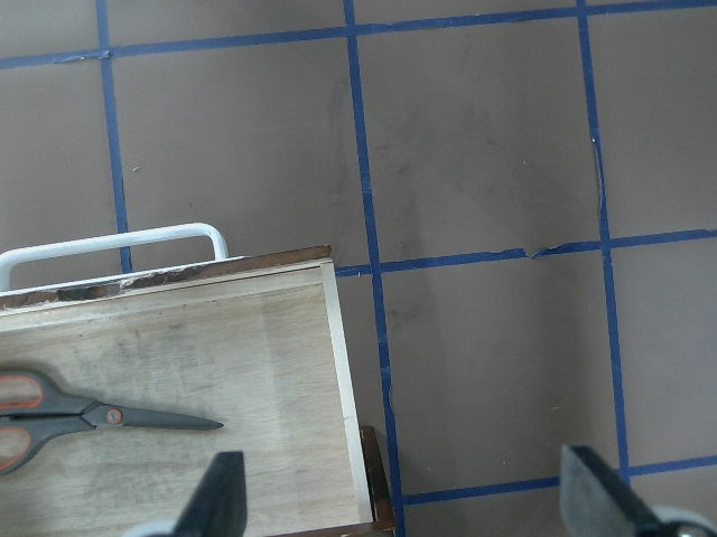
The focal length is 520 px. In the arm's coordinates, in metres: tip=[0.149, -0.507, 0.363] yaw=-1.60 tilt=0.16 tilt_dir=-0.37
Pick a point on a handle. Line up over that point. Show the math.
Handle: at (18, 256)
Spot straight below the gripper: (358, 343)
Error right in the image: about -0.243 m
Error up in the image: about 0.083 m
Image right, in the arm's axes = (cos(yaw), sin(yaw)) = (cos(-1.60), sin(-1.60)) = (-0.029, -1.000)
Image up, in the arm's axes = (-sin(yaw), cos(yaw)) = (1.000, -0.029)
Move = error right * image right + error up * image up = -0.243 * (-0.029, -1.000) + 0.083 * (1.000, -0.029) = (0.090, 0.241) m
Goal = tip + move = (0.149, -0.507) + (0.090, 0.241) = (0.239, -0.266) m
Length of the move = sqrt(0.090^2 + 0.241^2) = 0.257 m
Already lined up (within 0.02 m)? 0.257 >= 0.02, so no
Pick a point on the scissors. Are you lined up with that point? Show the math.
Scissors: at (38, 413)
Spot straight below the gripper: (358, 343)
Error right in the image: about -0.243 m
Error up in the image: about -0.032 m
Image right, in the arm's axes = (cos(yaw), sin(yaw)) = (cos(-1.60), sin(-1.60)) = (-0.029, -1.000)
Image up, in the arm's axes = (-sin(yaw), cos(yaw)) = (1.000, -0.029)
Move = error right * image right + error up * image up = -0.243 * (-0.029, -1.000) + (-0.032) * (1.000, -0.029) = (-0.025, 0.244) m
Goal = tip + move = (0.149, -0.507) + (-0.025, 0.244) = (0.124, -0.263) m
Length of the move = sqrt((-0.025)^2 + 0.244^2) = 0.245 m
Lined up (within 0.02 m)? 0.245 >= 0.02, so no
